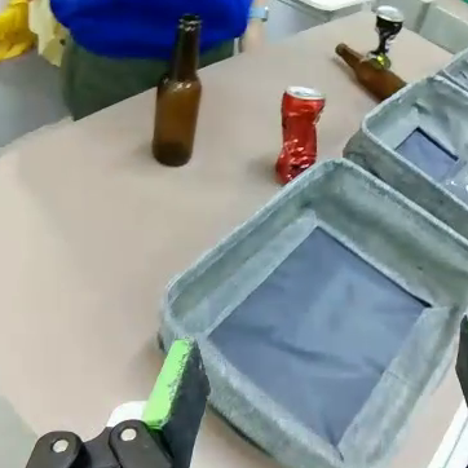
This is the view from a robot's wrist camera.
- In the real world, how wide is the upright brown bottle seen at column 179, row 93?
- roughly 50mm
- Which lies at a shorter distance from the camera: the tan table seen at column 27, row 235 or the red can seen at column 299, row 133?
- The nearer one is the tan table.
